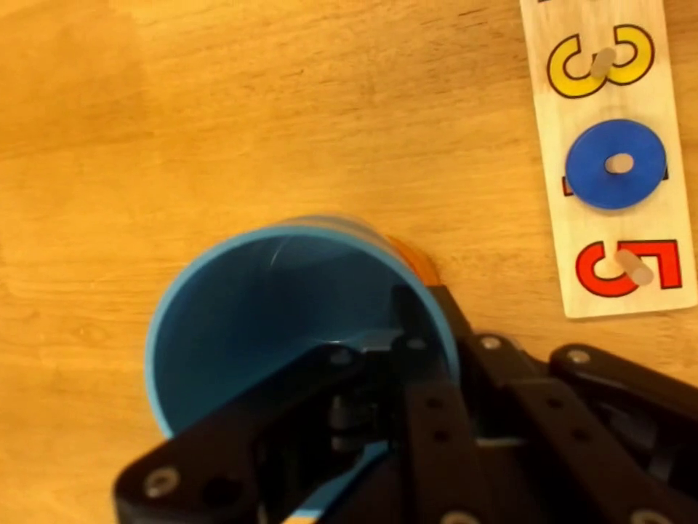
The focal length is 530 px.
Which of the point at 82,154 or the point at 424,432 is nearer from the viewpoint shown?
the point at 424,432

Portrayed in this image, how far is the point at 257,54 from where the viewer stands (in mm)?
295

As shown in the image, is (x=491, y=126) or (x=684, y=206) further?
(x=491, y=126)

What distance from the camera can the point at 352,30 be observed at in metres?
0.275

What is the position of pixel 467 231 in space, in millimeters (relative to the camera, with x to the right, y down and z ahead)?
(59, -15, 270)

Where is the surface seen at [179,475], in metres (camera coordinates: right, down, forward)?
(-0.027, 0.034, 0.083)

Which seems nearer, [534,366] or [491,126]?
[534,366]

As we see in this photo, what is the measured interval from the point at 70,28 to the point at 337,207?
0.214 m

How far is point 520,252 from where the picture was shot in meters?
0.263

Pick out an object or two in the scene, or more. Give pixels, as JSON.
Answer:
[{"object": "blue ring", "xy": [621, 136]}]

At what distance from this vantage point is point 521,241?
262 mm

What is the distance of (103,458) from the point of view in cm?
38.0

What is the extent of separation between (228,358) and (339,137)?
6.03 inches

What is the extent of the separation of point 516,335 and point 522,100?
0.372ft

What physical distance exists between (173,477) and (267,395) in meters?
0.026

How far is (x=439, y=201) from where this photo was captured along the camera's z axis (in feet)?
0.893

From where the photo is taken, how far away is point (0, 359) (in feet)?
1.323

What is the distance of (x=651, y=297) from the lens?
0.783 feet
